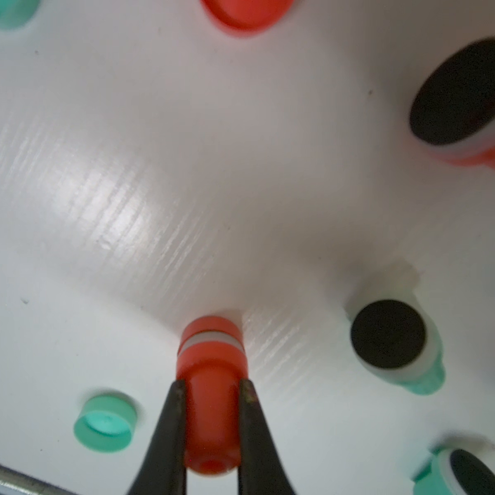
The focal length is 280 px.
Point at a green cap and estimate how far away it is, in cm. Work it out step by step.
Location: (104, 427)
Opposite edges: (79, 415), (132, 432)
Span in pixels = √((132 - 79)² + (432 - 415)²) = 56 px
Actual span ≈ 2.6 cm
Distance from the camera = focal length × actual span / span in pixels = 280 × 2.6 / 56 = 13.0 cm
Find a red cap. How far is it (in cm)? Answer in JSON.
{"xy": [211, 359], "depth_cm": 9.0}
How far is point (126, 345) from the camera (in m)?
0.115
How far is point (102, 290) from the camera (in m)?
0.105
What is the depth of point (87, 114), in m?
0.083
